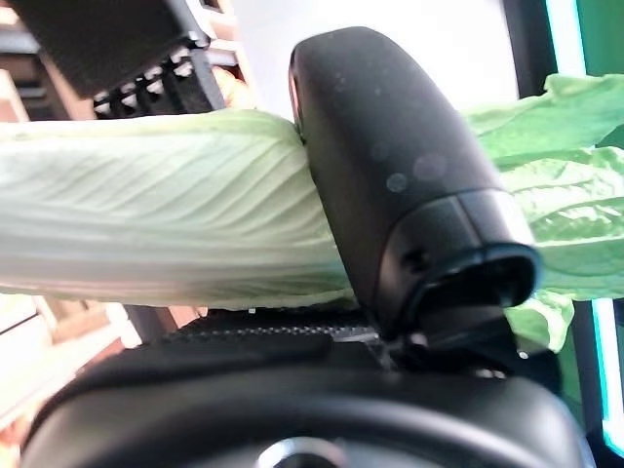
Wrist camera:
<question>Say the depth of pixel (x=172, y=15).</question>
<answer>6.0 in.</answer>
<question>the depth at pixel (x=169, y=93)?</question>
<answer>6.9 in.</answer>
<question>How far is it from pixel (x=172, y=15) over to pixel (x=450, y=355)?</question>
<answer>7.5 in.</answer>
